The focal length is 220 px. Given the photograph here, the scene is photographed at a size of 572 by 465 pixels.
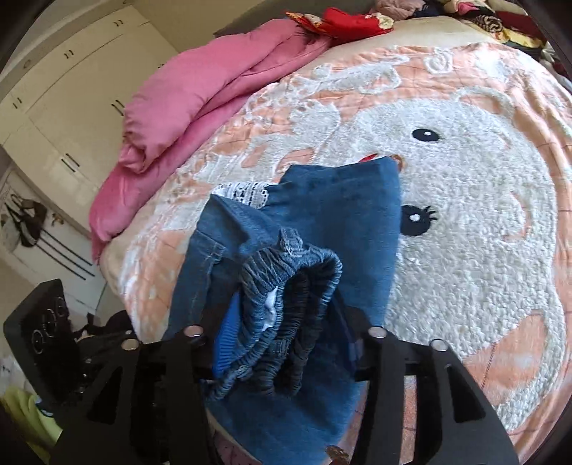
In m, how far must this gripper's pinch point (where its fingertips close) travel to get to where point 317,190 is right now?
0.082

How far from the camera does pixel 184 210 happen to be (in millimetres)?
364

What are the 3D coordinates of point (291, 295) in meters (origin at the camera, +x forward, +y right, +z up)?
(0.115, 0.004, -0.032)

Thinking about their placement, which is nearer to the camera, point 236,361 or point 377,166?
point 236,361

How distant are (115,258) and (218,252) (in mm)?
539

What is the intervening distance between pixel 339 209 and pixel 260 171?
6.56 inches

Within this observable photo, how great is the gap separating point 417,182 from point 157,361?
196mm

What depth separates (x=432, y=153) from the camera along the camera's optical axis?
15.6cm

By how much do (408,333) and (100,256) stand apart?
102.4 centimetres

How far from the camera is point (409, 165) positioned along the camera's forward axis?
0.162 meters

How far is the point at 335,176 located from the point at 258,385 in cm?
15.2

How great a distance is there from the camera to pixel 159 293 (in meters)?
0.271

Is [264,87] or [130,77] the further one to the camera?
[130,77]

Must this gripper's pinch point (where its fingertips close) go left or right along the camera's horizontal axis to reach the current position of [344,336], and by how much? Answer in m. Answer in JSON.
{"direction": "right", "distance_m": 0.025}

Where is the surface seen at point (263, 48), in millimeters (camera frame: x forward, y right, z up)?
(579, -74, 678)

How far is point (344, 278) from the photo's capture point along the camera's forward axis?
12.7 centimetres

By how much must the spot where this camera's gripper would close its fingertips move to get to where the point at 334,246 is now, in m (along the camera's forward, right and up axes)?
(0.011, 0.032, 0.029)

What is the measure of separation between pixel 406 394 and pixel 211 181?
38.9cm

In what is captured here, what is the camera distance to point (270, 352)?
11.0 cm

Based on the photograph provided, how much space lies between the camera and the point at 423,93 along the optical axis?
20.6cm

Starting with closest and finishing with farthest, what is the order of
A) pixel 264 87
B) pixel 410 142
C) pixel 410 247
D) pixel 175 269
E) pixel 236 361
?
pixel 236 361
pixel 410 247
pixel 410 142
pixel 175 269
pixel 264 87

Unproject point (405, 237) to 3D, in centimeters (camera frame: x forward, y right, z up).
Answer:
(13.2, 8.2, -0.2)

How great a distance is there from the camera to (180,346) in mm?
66

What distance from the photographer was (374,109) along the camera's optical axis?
234 millimetres

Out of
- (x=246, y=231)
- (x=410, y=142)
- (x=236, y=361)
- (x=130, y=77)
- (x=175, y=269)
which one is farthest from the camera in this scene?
(x=130, y=77)

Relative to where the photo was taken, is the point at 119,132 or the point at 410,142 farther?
the point at 119,132

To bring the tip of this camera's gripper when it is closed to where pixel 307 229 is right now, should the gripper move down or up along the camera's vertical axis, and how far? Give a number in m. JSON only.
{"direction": "up", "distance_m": 0.040}
